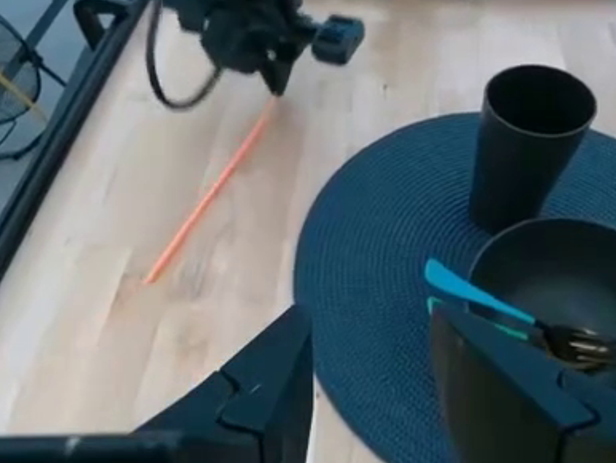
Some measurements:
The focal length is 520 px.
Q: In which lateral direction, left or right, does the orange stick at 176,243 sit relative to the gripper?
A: Left.
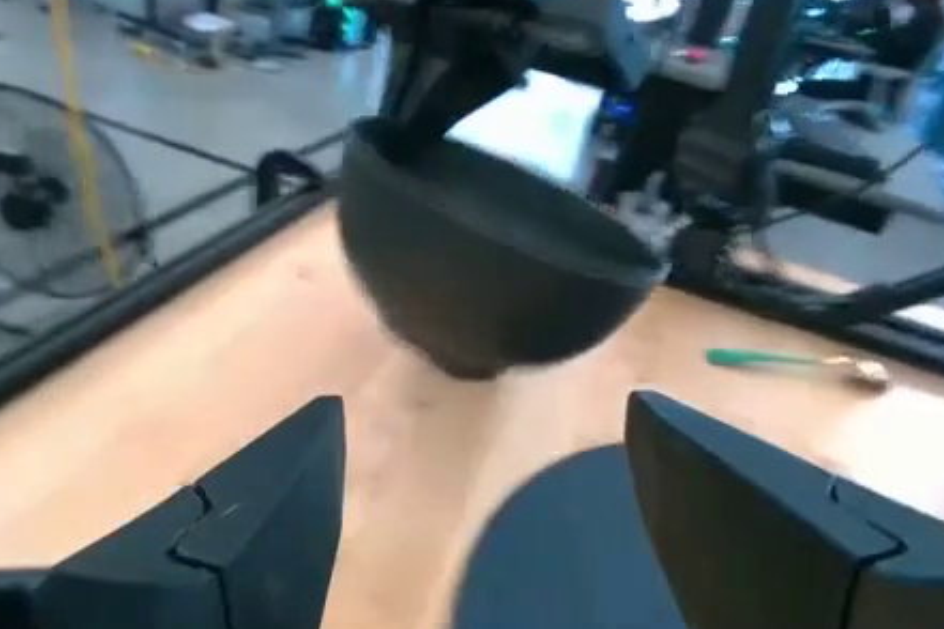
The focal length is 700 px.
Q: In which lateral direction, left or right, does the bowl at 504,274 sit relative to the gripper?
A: Right.
